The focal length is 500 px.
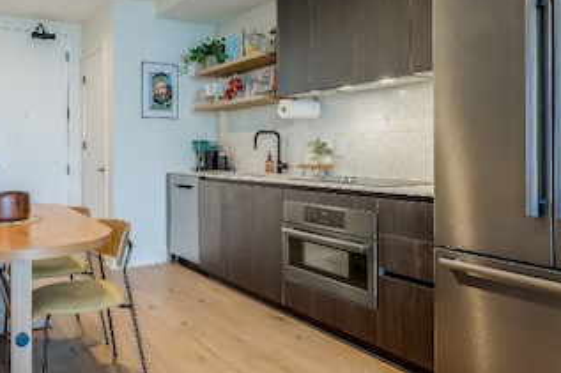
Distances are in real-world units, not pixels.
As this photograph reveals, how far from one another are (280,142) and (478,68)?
240cm

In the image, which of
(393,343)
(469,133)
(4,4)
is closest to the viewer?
(469,133)

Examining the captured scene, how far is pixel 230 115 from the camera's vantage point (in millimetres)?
4928

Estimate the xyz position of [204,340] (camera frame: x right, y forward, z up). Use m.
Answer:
(-0.45, 2.88, -0.87)

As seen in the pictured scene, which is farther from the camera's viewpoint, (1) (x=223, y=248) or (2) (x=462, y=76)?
(1) (x=223, y=248)

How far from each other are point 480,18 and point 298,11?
1.71 metres

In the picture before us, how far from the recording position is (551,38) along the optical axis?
1807 mm

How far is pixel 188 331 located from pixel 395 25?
6.95ft

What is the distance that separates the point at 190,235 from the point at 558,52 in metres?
3.23

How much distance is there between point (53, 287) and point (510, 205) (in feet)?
6.33

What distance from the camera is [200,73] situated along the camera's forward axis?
182 inches

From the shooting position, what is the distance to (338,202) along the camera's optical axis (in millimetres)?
2840

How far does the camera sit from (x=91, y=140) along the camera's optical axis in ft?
16.8

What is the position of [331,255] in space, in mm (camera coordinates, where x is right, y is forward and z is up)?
(265, 2914, -380)

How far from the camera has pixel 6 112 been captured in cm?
491

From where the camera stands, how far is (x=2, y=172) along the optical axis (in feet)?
16.3

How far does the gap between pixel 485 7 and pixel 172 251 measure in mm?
3463

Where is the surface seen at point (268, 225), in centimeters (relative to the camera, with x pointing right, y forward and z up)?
(-11, 342, -26)

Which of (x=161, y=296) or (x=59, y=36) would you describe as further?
(x=59, y=36)

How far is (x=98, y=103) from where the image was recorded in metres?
4.83

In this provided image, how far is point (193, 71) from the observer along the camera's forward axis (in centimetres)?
478

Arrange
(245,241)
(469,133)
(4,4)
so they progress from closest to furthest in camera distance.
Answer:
(469,133), (245,241), (4,4)

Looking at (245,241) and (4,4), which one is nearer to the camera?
(245,241)
